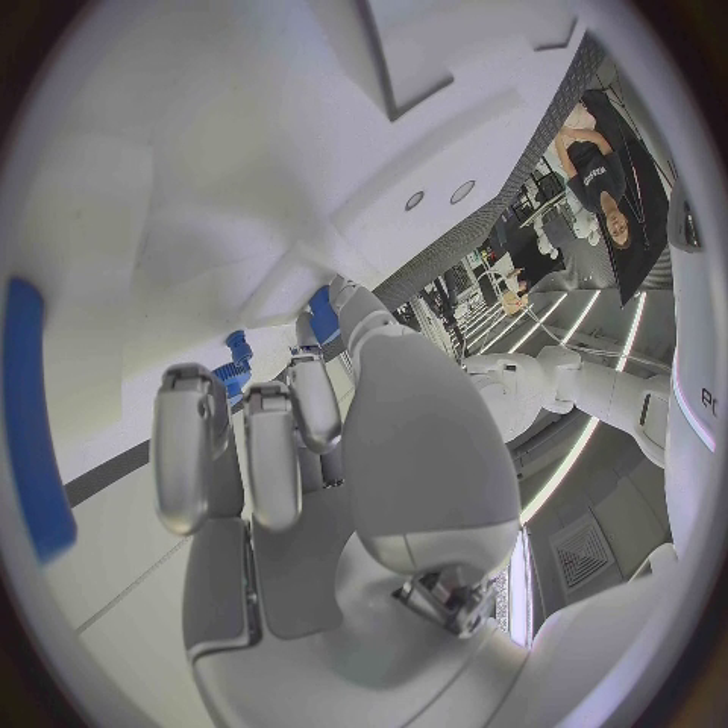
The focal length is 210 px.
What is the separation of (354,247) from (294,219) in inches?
1.99

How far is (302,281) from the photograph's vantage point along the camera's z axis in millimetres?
118

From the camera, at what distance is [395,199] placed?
88mm

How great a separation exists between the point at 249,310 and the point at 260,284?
20mm

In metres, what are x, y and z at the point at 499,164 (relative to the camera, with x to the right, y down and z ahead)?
(0.108, -0.122, 0.104)

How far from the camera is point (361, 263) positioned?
0.141m

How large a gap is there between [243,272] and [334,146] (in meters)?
0.057

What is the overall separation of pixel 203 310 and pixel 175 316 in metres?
0.015

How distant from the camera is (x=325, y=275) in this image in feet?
0.420

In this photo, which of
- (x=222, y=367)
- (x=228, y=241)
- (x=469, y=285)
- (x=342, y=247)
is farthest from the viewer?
(x=469, y=285)

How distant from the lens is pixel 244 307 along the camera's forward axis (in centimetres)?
10.4

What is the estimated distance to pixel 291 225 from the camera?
0.248ft

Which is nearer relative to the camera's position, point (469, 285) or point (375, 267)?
point (375, 267)

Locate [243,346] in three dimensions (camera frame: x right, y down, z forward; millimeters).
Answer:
(-75, -10, 122)

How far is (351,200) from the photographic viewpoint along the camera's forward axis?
0.082m

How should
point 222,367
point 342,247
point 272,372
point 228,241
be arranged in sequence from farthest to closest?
point 272,372
point 222,367
point 342,247
point 228,241

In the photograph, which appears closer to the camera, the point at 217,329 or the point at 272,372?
the point at 217,329

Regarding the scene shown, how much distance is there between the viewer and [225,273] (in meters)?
0.073

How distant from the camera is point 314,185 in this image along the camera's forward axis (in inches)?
2.53

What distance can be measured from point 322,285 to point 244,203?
0.085 meters

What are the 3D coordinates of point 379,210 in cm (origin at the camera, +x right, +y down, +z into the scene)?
(1.1, -6.2, 9.0)

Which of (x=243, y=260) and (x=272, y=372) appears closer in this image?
(x=243, y=260)

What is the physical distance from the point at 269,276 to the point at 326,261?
0.036 m
